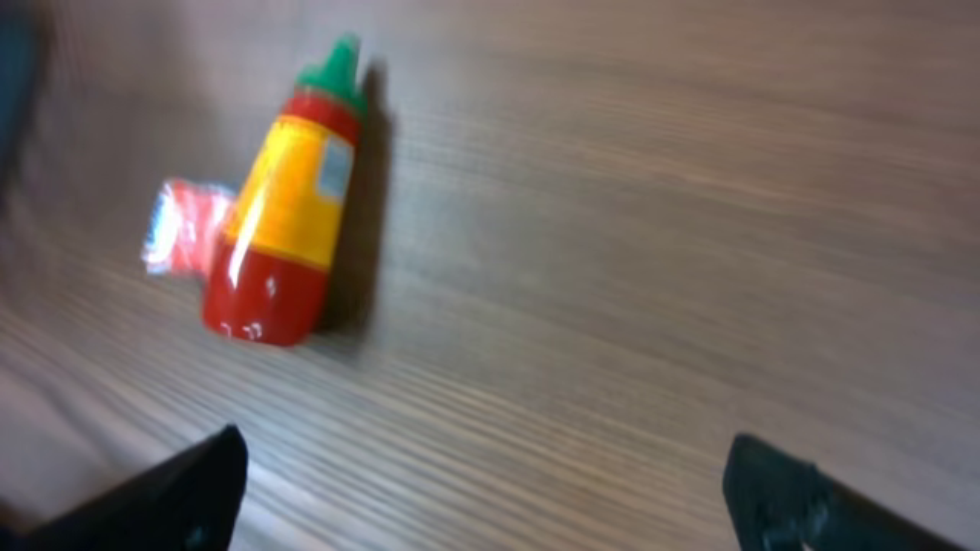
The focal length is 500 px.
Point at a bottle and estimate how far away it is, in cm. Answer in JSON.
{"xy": [277, 239], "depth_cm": 25.7}
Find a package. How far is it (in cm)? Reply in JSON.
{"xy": [192, 207], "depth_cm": 30.7}
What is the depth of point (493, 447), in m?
0.265
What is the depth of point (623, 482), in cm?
24.4
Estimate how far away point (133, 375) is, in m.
0.350
